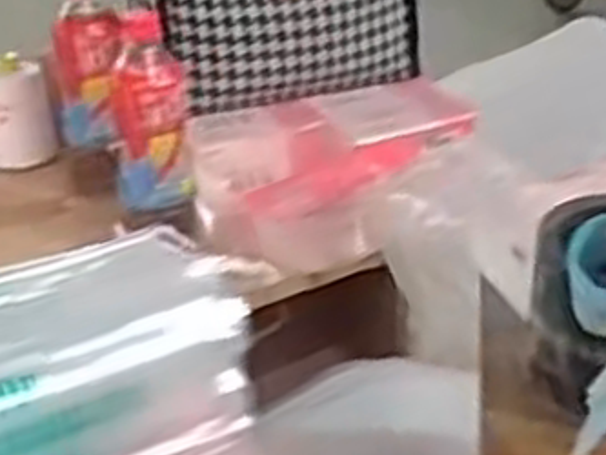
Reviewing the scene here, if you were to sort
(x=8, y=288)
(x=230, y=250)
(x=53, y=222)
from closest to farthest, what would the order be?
(x=8, y=288) → (x=230, y=250) → (x=53, y=222)

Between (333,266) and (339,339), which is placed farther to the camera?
(339,339)

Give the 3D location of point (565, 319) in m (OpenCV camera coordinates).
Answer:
(0.132, 0.046, 0.633)

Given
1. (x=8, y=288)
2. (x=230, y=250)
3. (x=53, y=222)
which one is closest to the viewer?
(x=8, y=288)

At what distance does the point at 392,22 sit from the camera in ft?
4.127

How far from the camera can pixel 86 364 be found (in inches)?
39.26

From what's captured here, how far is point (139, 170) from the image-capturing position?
1132 millimetres

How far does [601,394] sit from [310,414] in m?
0.597

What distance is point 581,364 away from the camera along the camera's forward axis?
0.629 meters

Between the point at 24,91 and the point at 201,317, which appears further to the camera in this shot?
the point at 24,91

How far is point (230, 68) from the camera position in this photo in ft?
3.987

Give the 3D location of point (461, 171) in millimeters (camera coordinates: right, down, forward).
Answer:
(145, -51, 1157)

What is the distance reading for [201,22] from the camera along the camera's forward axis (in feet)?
3.926

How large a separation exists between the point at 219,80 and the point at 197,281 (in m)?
0.211

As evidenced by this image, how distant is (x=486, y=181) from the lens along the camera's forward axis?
1188 millimetres

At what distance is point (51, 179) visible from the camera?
1.326m

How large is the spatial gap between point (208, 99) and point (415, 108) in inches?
7.88

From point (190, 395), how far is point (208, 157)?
0.801ft

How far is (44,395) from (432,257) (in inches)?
14.81

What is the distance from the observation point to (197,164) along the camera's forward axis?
46.45 inches

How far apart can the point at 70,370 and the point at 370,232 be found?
31.7 cm

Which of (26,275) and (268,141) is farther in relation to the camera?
(268,141)

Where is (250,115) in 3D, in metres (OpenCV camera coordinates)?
(-0.050, -0.106, 1.213)
